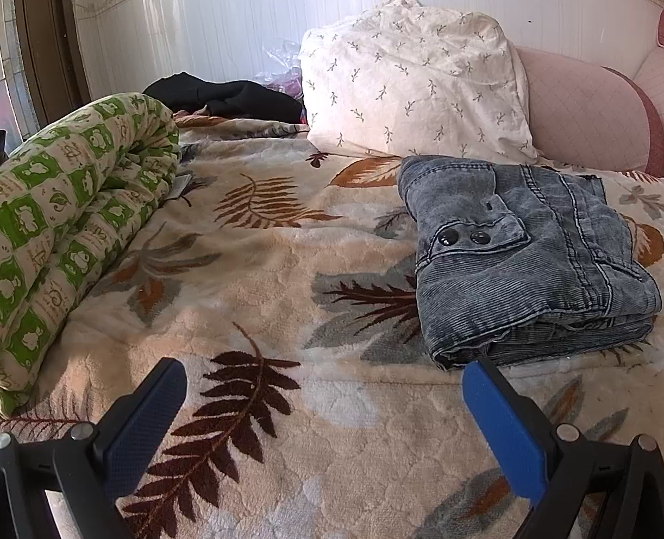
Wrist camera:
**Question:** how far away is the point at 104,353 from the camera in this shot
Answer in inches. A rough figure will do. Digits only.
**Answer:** 8

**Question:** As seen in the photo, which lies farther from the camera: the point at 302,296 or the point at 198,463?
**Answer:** point at 302,296

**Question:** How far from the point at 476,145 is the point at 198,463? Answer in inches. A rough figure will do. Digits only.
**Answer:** 20

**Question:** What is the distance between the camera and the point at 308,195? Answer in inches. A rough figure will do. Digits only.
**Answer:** 16

